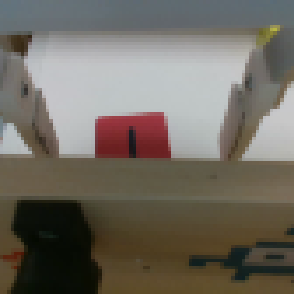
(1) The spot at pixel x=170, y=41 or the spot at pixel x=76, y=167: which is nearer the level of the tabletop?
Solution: The spot at pixel x=170, y=41.
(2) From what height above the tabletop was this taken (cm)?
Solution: 17.2 cm.
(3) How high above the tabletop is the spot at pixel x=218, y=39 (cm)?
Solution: 0.0 cm.
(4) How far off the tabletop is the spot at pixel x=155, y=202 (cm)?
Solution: 6.0 cm.
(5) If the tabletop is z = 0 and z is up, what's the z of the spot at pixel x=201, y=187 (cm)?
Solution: 6.4 cm.
